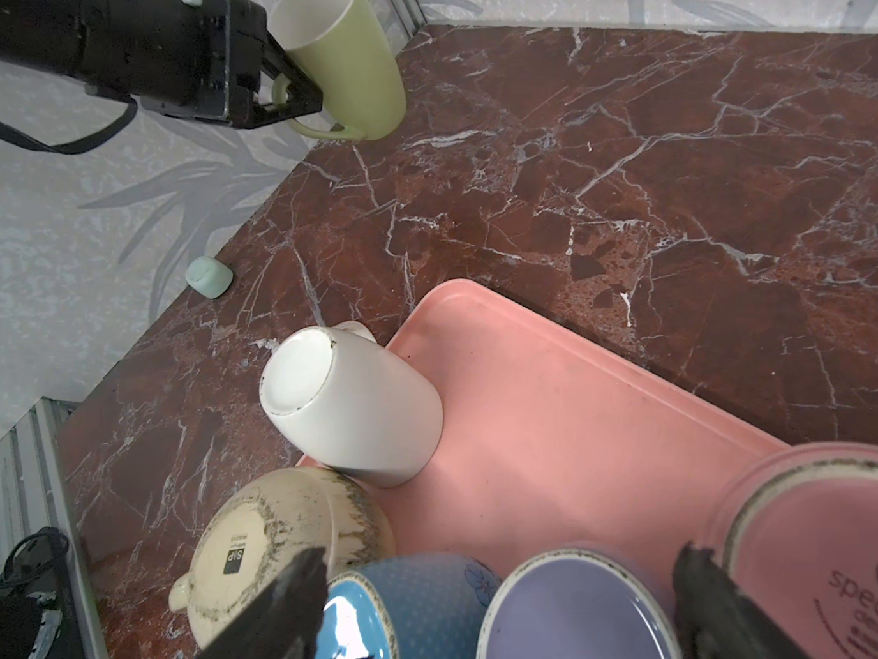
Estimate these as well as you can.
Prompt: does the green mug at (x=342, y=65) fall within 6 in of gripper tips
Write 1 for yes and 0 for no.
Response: 0

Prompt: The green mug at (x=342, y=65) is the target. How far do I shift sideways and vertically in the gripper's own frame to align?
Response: left by 4.9 in, then up by 4.1 in

